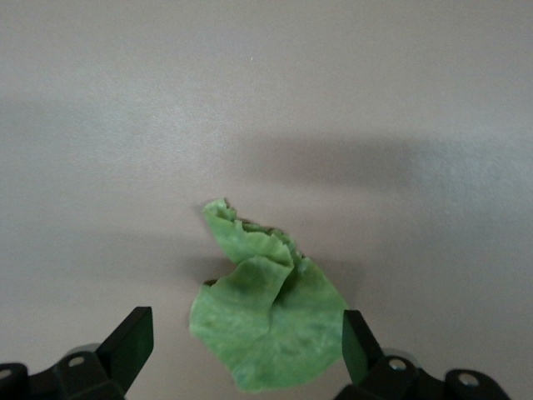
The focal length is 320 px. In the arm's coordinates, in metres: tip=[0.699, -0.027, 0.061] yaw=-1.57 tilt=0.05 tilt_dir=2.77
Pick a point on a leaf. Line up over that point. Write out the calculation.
Leaf: at (265, 312)
Where the gripper would land: (254, 287)
Gap right in the image ≈ 0.006 m
Gap up in the image ≈ -0.021 m
Image right, in the arm's axes = (cos(yaw), sin(yaw)) = (cos(-1.57), sin(-1.57)) = (0.001, -1.000)
Image up, in the arm's axes = (-sin(yaw), cos(yaw)) = (1.000, 0.001)
Move = gap right × image right + gap up × image up = 0.006 × (0.001, -1.000) + (-0.021) × (1.000, 0.001) = (-0.021, -0.006) m
Goal = tip + move = (0.699, -0.027) + (-0.021, -0.006) = (0.678, -0.033) m
Length of the move = √((-0.021)² + (-0.006)²) = 0.022 m
Lined up to begin with (within 0.02 m)? 0.022 ≥ 0.02, so no
